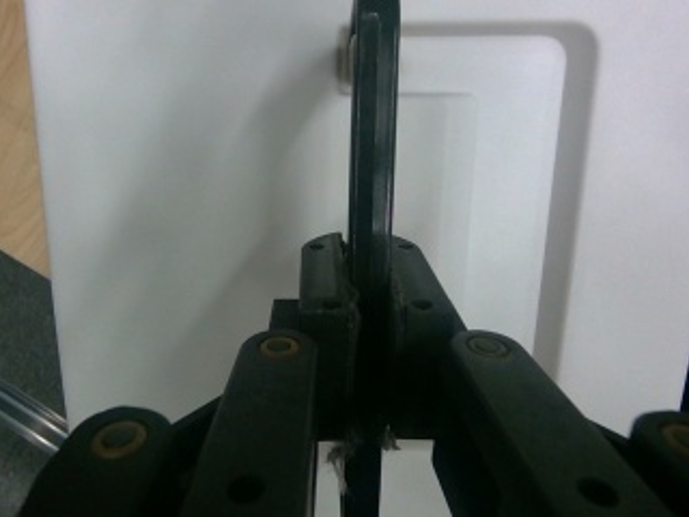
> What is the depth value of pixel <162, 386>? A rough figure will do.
19 centimeters.
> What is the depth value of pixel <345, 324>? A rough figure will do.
8 centimeters.
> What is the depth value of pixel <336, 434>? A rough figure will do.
8 centimeters.
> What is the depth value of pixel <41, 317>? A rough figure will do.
98 centimeters.
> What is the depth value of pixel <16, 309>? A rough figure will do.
97 centimeters.
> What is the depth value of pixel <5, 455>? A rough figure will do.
103 centimeters.
